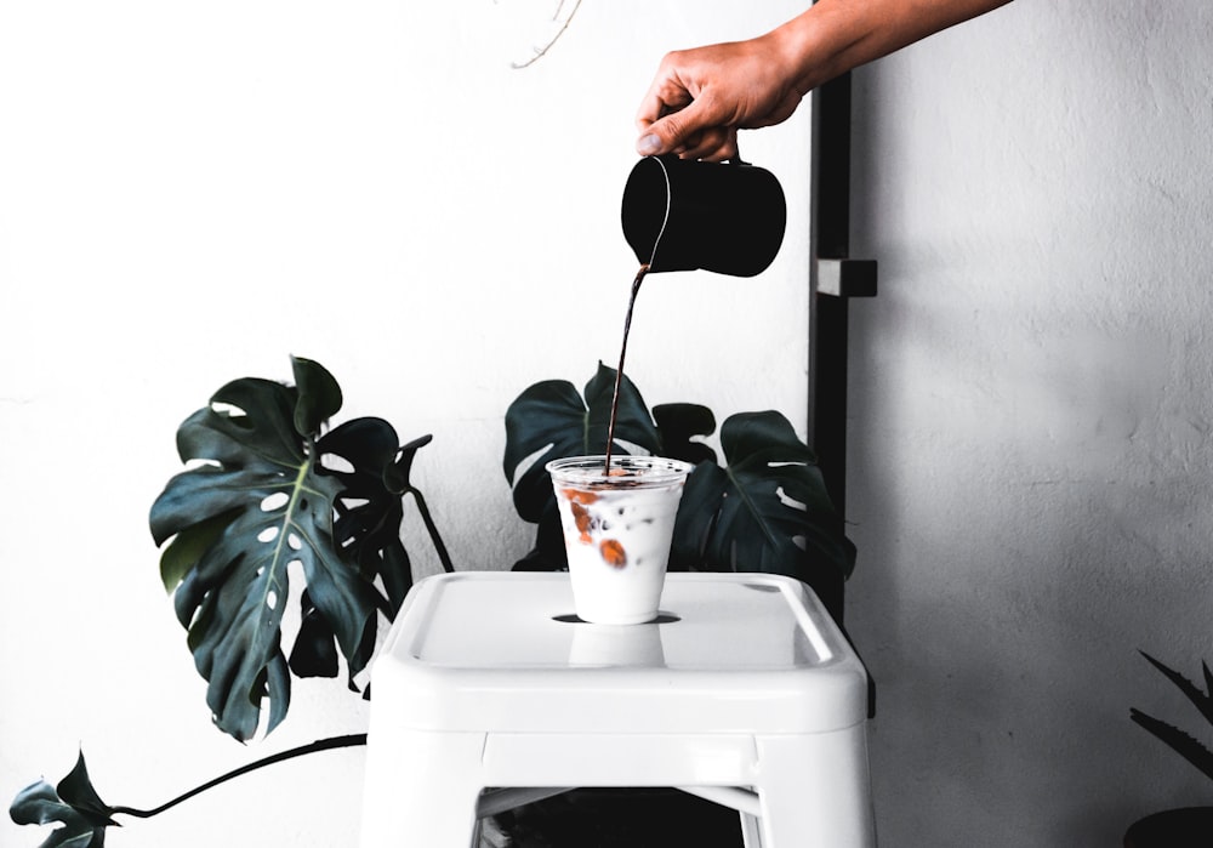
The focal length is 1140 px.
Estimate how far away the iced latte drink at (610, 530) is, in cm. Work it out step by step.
Edges: (618, 455), (618, 625)
Actual size ≈ 13.2 cm
Apparent size = 625 - 455 = 170 px
Distance from the camera = focal length * actual size / apparent size = 1140 * 13.2 / 170 = 88.5 cm
